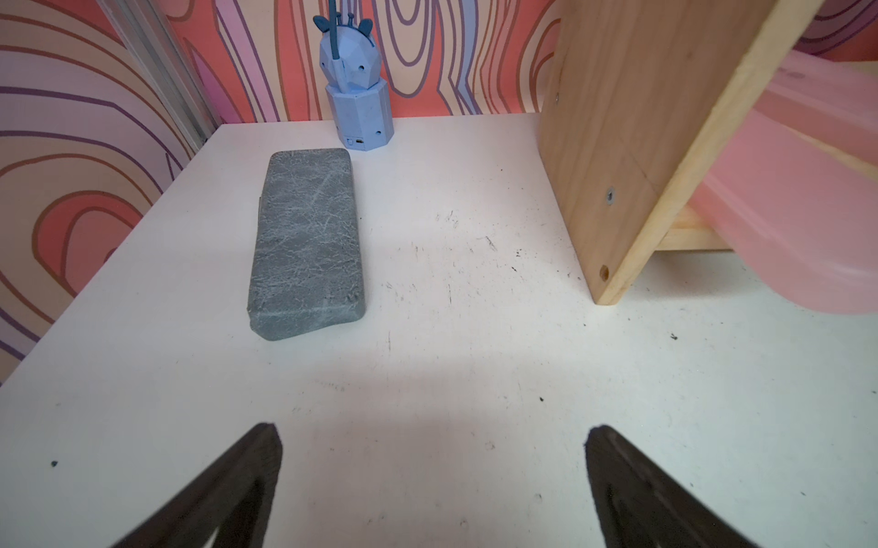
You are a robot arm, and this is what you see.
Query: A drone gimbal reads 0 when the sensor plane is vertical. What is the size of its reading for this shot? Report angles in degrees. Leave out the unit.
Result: 51
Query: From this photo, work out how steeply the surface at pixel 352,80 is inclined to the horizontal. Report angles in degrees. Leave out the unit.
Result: 89
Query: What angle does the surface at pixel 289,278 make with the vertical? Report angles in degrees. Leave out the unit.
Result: 79
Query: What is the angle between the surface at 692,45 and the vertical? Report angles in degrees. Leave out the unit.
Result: 0
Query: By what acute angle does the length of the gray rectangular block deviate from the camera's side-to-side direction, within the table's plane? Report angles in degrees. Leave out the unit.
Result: 77
